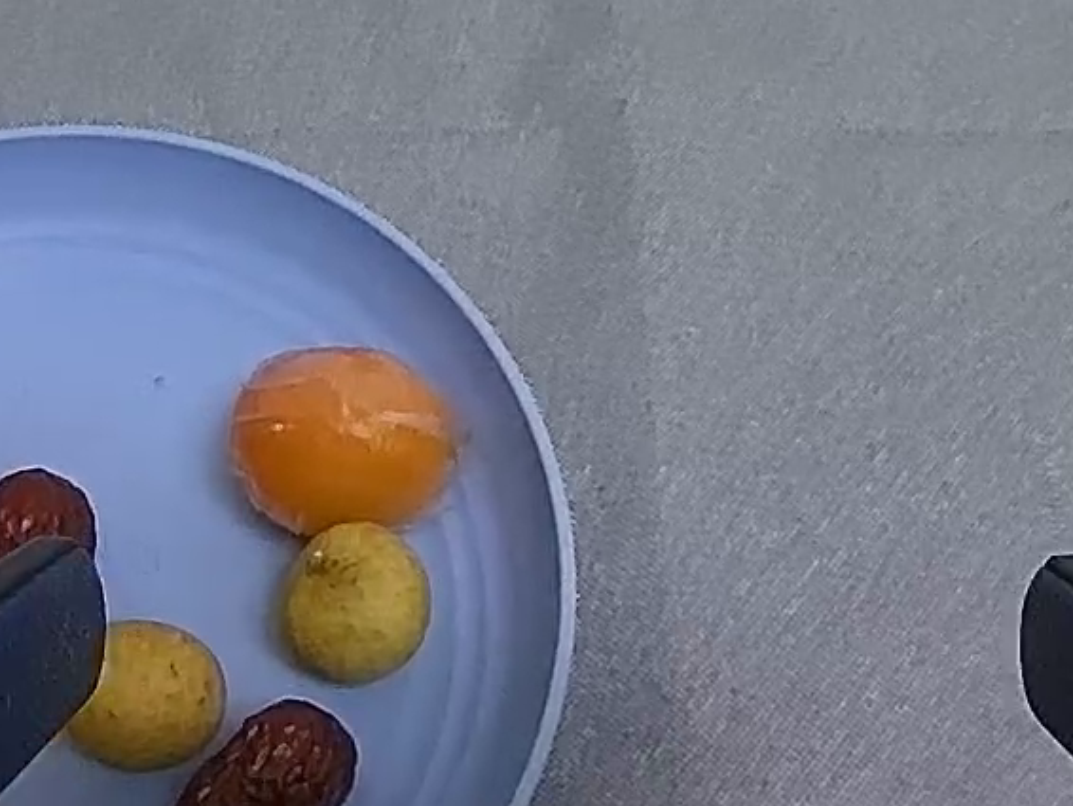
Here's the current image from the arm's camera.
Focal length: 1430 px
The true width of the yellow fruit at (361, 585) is 25 mm.
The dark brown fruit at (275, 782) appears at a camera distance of 211 mm.
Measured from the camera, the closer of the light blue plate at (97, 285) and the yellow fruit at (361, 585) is the yellow fruit.
